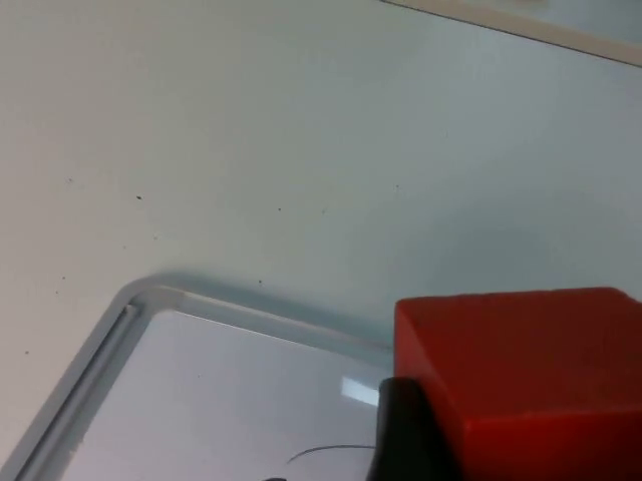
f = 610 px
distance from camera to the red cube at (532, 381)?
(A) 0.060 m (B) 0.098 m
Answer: B
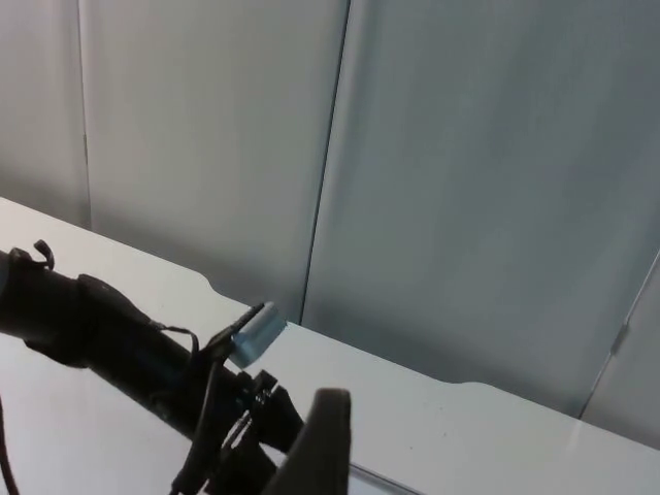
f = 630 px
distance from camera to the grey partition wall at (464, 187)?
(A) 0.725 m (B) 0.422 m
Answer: A
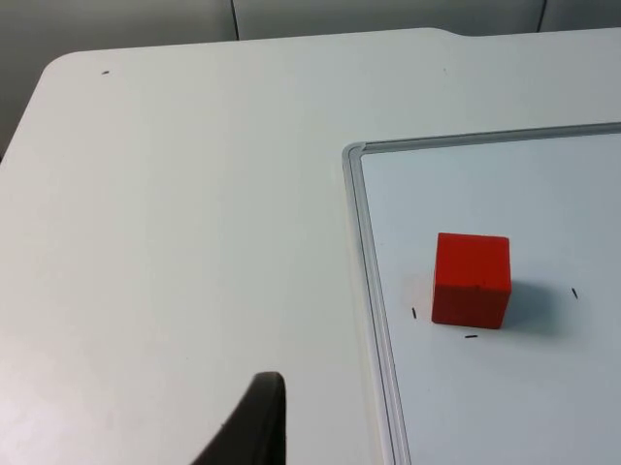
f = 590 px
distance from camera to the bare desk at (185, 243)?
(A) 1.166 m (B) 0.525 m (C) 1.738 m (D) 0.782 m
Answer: B
